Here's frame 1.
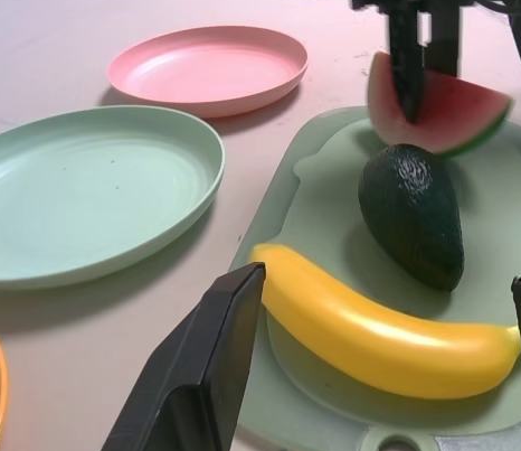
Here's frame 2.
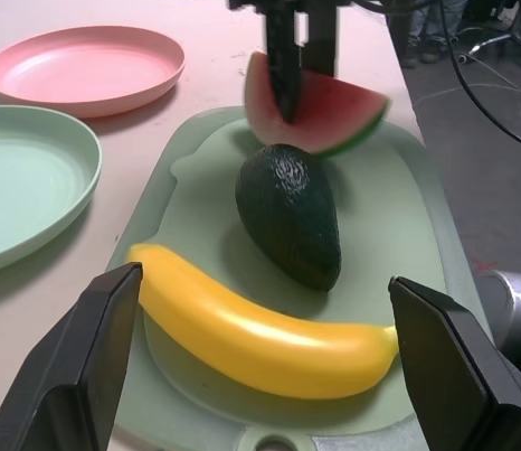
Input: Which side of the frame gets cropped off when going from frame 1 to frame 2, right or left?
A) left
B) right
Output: A
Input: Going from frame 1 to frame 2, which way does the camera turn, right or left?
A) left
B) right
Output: B
